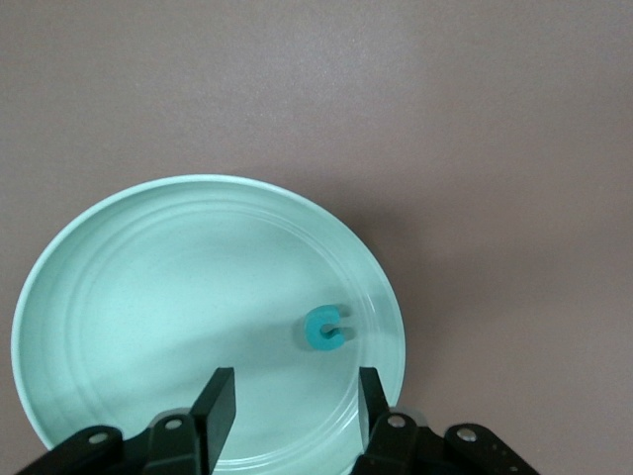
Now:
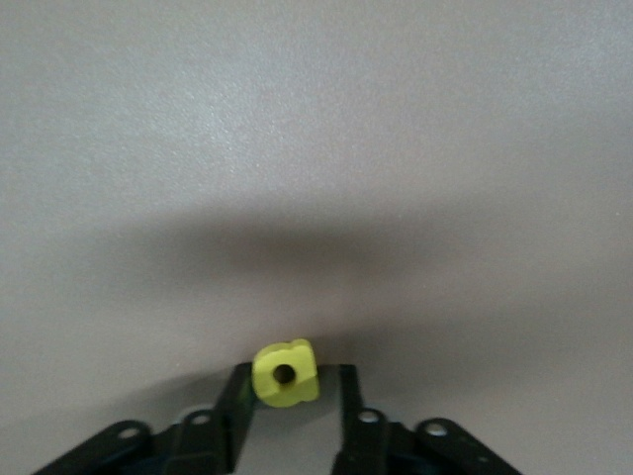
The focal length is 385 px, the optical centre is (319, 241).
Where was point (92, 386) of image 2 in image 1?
[598, 90]
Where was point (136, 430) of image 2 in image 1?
on the gripper
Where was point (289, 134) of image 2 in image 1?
out of view
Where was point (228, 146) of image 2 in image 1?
out of view
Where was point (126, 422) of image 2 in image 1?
on the gripper
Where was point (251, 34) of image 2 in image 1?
out of view
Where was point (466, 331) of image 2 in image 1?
out of view
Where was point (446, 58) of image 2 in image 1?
out of view
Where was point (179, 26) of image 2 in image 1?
out of view
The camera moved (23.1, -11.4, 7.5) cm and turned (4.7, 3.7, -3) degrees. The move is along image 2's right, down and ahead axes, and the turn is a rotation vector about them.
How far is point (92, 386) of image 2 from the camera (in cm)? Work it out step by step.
In image 1: (598, 90)
Lens distortion: small
With the camera's turn undone = (598, 90) rotated by (-4.7, -3.7, 3) degrees = (561, 144)
Disparity in x = 561 - 92 = 469 px
Pixels from centre = 561 - 319 = 242 px
Depth = (focal length * move right - pixels from centre * move ahead) / disparity = (385 * 23.1 - 242 * 7.5) / 469 = (8893.5 - 1815) / 469 = 7078.5 / 469 = 15.1 cm
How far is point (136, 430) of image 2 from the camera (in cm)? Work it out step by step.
In image 1: it moves with the camera, so can't triangulate
Estimated depth ~ 10.8 cm
